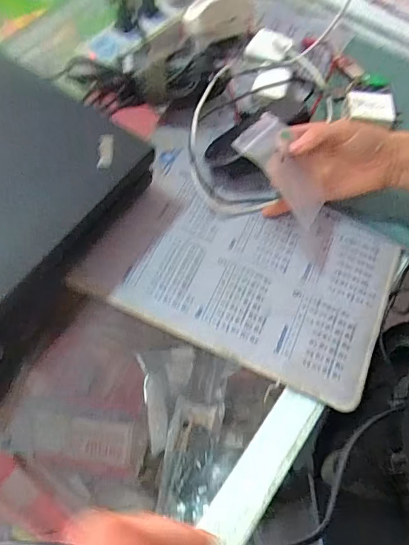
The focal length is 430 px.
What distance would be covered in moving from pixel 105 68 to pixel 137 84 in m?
0.041

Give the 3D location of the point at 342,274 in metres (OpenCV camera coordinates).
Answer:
(0.134, 0.004, 0.429)

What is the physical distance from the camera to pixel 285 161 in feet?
1.306

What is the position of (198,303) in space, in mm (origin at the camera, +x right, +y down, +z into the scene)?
(-6, 30, 398)

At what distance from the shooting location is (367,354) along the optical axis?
0.392 m

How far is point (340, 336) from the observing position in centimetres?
39.7

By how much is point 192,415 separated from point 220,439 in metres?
0.050

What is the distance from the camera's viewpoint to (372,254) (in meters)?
0.441

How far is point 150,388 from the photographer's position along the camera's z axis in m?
0.562

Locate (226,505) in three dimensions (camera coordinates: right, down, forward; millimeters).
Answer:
(17, 188, 333)

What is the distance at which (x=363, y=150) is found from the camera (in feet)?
1.334

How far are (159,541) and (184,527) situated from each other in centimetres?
1.0

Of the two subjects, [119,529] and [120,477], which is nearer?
[119,529]

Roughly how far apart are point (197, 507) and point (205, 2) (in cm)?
62.4

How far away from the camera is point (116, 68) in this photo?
1.589 feet

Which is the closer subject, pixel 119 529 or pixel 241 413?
pixel 119 529

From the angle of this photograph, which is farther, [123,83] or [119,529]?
[123,83]

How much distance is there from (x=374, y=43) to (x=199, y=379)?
513mm

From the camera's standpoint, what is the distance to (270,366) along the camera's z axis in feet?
1.239

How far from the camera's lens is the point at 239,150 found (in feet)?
1.236

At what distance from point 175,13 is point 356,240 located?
0.354 meters

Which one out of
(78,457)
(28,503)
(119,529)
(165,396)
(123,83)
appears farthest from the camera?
(165,396)

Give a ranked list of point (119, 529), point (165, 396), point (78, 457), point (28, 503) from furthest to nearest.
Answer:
point (165, 396), point (78, 457), point (28, 503), point (119, 529)
